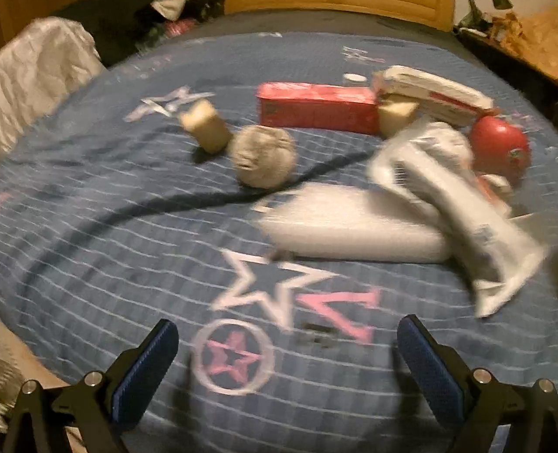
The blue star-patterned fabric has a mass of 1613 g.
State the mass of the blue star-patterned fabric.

1613 g

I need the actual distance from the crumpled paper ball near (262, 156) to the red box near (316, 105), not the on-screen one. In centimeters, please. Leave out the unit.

10.8

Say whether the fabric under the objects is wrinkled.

Yes, the fabric has visible folds and wrinkles.

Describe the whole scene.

Several small items, some of them white, red or tan, lie in a loose group on a wrinkled blue fabric printed with stars. Two dark gripper fingers reach in from the bottom of the view.

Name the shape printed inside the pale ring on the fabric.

A star

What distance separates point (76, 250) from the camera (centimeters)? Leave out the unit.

17.1

